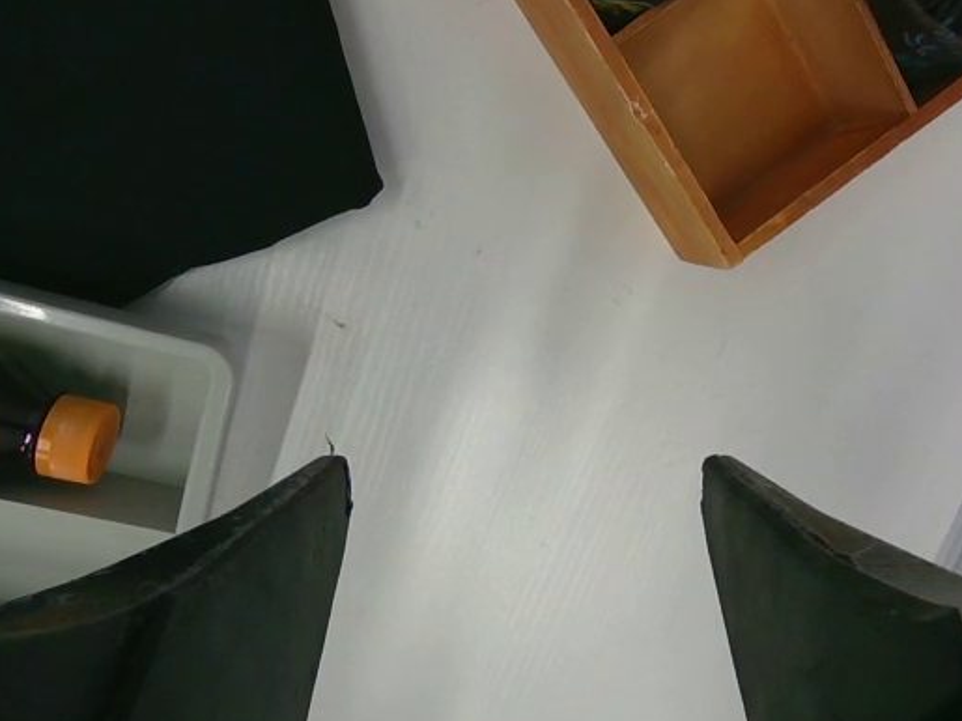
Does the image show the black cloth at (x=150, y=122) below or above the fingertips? above
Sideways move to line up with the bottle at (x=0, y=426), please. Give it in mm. left 169 mm
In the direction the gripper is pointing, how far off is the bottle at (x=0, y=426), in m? 0.055 m
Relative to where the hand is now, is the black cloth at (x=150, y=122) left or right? left
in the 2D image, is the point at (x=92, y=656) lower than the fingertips yes
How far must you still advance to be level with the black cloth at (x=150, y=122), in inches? 5.2 in
